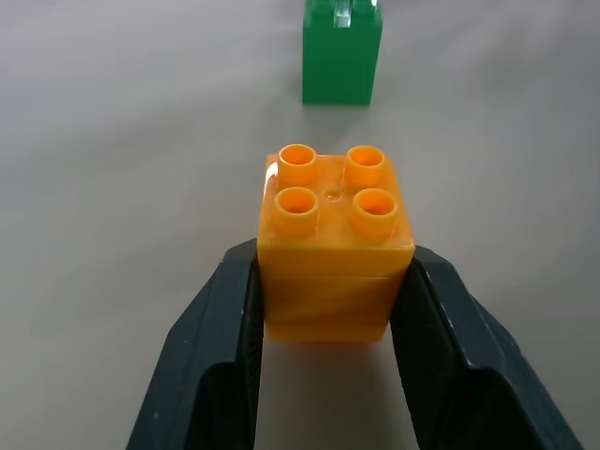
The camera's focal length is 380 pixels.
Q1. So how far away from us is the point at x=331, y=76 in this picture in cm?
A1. 16.4 cm.

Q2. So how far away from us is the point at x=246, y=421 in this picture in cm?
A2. 6.6 cm.

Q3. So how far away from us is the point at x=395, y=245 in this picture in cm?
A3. 7.6 cm.

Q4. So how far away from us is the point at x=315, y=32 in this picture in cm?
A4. 15.1 cm.

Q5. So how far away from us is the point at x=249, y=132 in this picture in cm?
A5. 16.4 cm.

